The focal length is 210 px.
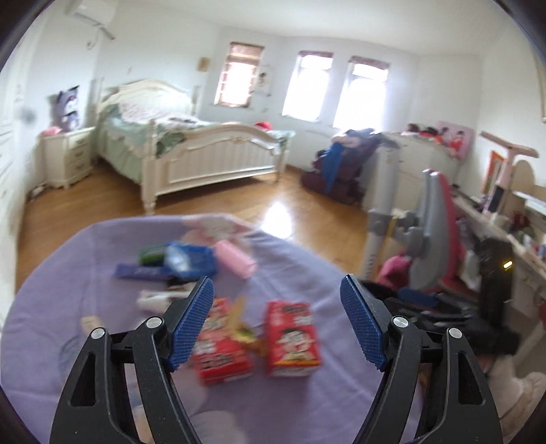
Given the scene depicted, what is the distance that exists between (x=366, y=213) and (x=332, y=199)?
471 millimetres

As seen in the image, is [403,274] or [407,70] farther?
[407,70]

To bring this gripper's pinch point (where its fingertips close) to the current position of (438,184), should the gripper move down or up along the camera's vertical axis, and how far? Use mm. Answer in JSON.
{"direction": "up", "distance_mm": 156}

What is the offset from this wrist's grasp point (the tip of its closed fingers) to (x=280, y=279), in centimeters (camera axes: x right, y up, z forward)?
(1.0, -4.3, 18.4)

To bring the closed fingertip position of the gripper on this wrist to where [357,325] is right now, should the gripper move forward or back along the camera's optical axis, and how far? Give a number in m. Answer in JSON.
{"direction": "back", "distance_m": 0.044}

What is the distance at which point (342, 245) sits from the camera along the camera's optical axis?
1.625m

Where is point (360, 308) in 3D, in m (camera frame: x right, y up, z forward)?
(0.039, -0.036, 0.084)

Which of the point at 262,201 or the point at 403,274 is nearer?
the point at 403,274

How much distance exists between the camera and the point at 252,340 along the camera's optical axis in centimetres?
20.5

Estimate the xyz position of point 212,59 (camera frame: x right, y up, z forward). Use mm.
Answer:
(-1167, 3161, 2898)

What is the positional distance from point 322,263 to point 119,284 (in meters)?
0.329

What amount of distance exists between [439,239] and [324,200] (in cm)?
209.8

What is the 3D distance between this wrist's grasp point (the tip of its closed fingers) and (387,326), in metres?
0.076

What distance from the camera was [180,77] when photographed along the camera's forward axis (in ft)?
8.759

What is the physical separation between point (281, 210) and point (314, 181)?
98.1cm

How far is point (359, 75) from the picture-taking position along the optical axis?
2540mm

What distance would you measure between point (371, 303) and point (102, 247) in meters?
0.364

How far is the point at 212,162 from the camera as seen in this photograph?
5.667ft

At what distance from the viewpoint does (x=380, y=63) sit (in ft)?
7.287

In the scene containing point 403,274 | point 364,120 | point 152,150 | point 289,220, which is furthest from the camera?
point 364,120

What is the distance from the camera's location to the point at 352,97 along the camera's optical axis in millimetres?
2740

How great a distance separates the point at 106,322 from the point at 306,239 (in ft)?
4.909

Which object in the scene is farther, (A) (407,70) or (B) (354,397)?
(A) (407,70)

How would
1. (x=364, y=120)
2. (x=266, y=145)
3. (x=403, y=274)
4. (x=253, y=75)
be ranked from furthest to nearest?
(x=253, y=75) > (x=364, y=120) > (x=266, y=145) > (x=403, y=274)

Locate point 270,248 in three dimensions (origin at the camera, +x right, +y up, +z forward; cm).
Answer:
(-0.7, -3.7, 37.3)

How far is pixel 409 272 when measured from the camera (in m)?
0.615

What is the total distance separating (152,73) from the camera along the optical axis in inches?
87.69
